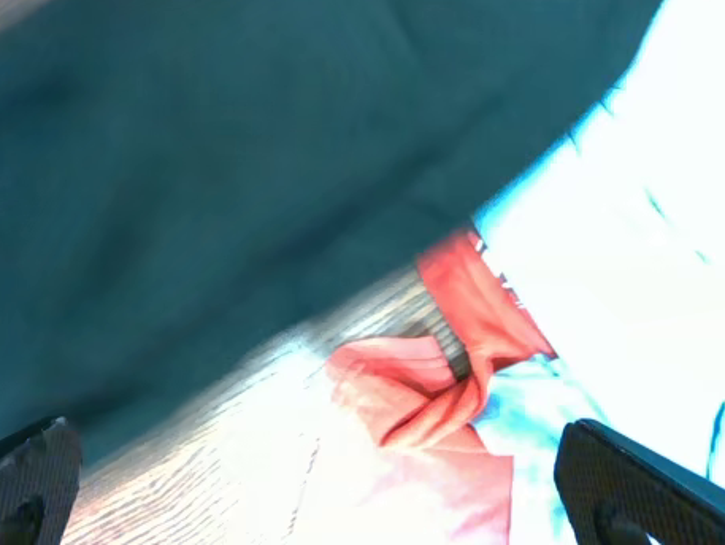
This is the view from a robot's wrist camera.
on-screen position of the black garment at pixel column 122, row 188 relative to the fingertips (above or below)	Above
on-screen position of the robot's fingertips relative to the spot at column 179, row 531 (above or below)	Above
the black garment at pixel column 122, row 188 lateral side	Left
